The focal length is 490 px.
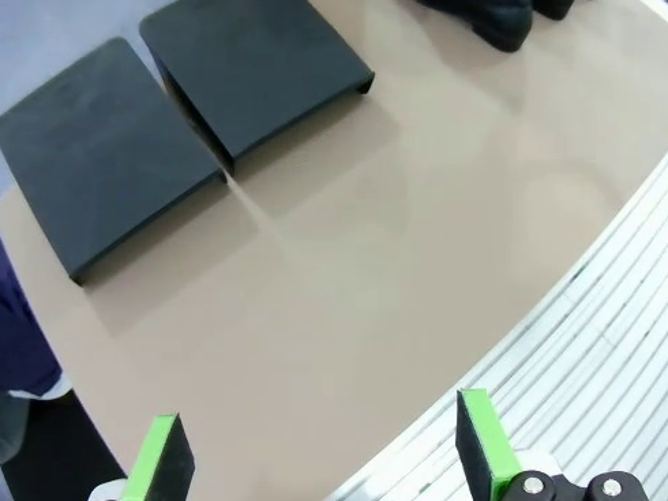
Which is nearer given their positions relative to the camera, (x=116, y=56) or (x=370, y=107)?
(x=116, y=56)

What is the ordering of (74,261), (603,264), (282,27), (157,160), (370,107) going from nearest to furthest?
(74,261)
(157,160)
(282,27)
(370,107)
(603,264)

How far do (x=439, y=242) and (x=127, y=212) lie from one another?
362 millimetres

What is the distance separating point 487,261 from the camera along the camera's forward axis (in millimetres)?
569

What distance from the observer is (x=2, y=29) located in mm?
2264

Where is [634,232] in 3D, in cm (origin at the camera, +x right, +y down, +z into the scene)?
(50.9, -3.5, 73.5)

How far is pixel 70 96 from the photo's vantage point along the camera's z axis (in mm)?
545

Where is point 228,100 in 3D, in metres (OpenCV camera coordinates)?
(-0.126, -0.182, 0.572)

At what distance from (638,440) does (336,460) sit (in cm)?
47.2

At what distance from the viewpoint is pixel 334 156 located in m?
0.630

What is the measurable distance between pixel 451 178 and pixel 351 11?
13.63 inches

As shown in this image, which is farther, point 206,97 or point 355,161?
point 355,161

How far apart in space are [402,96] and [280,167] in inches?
8.05

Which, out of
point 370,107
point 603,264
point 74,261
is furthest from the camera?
point 603,264

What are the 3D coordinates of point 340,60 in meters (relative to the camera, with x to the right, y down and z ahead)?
(0.009, -0.243, 0.606)

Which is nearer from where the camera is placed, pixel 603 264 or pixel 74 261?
pixel 74 261

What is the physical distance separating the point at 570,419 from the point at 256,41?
2.187 ft

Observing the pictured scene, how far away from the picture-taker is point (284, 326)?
540 millimetres

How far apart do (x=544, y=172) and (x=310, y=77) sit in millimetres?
330

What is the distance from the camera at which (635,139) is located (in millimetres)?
647

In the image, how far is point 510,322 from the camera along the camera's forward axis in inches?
21.19

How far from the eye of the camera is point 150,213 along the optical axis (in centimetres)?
52.9

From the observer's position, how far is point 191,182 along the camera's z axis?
1.781ft
